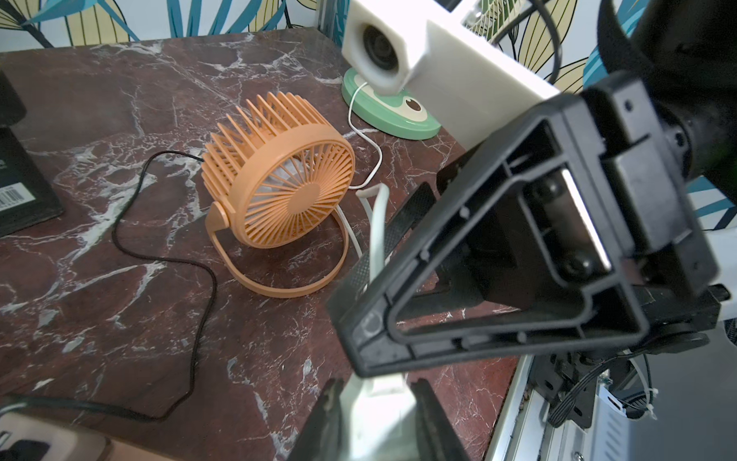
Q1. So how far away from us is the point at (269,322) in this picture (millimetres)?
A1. Roughly 269 millimetres from the viewpoint.

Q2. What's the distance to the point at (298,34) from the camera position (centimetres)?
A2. It's about 64.1 centimetres away.

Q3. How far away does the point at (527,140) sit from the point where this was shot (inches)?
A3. Estimated at 3.0 inches.

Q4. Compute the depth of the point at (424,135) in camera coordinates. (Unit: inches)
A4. About 20.9 inches.

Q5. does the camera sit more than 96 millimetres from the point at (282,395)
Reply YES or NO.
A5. YES.

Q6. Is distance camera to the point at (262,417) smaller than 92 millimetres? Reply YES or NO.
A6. NO.

